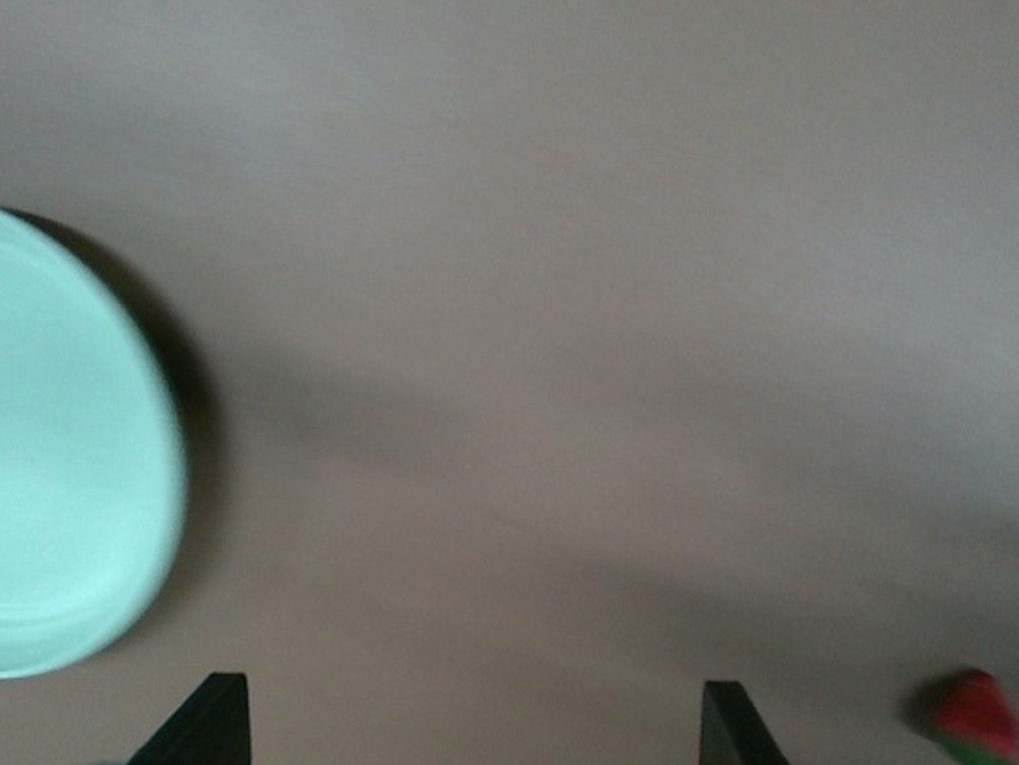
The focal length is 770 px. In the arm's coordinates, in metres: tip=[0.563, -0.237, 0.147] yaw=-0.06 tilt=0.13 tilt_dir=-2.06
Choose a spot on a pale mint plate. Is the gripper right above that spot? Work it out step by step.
Pale mint plate: at (34, 471)
Going straight down, the gripper lands at: (519, 507)
Error right in the image ≈ -0.200 m
Error up in the image ≈ 0.017 m
Image right, in the arm's axes = (cos(yaw), sin(yaw)) = (cos(-0.06), sin(-0.06)) = (0.998, -0.060)
Image up, in the arm's axes = (-sin(yaw), cos(yaw)) = (0.060, 0.998)
Move = error right × image right + error up × image up = -0.200 × (0.998, -0.060) + 0.017 × (0.060, 0.998) = (-0.199, 0.029) m
Goal = tip + move = (0.563, -0.237) + (-0.199, 0.029) = (0.364, -0.208) m
Length of the move = √((-0.199)² + 0.029²) = 0.201 m
Lined up (within 0.02 m)? 0.201 ≥ 0.02, so no
